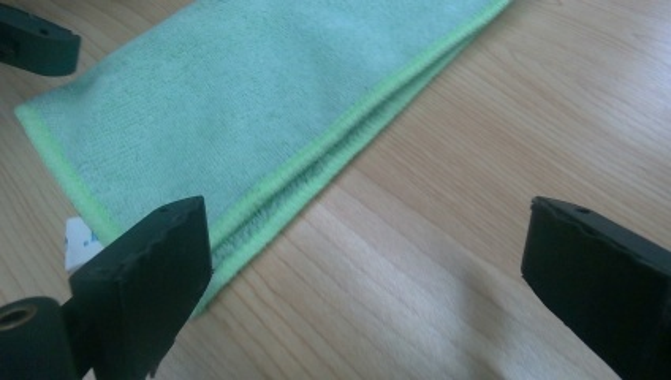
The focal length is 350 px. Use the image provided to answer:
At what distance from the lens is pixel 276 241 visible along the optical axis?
127 mm

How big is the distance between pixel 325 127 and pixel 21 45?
121 mm

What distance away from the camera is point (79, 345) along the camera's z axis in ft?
0.181

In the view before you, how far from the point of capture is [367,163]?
0.141 metres

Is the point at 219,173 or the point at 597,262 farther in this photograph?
the point at 219,173

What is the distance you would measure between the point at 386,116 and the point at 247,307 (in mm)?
95

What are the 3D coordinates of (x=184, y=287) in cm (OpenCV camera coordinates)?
(-3.3, 2.2, 7.6)

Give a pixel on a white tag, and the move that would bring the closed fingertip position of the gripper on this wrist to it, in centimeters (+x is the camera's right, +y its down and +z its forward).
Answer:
[81,238], offset (-10.5, 1.2, 1.7)

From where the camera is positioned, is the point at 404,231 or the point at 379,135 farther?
the point at 379,135

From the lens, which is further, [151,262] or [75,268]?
[75,268]

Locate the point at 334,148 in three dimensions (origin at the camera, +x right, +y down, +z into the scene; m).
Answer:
(0.000, -0.017, 0.140)

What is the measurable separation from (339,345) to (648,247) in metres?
0.082

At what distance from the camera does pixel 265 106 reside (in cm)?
14.7

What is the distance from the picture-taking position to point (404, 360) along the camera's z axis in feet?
0.347

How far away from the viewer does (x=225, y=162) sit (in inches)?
5.24

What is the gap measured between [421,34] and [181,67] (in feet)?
0.373

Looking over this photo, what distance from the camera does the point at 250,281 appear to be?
0.120 m

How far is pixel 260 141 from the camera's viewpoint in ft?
0.451
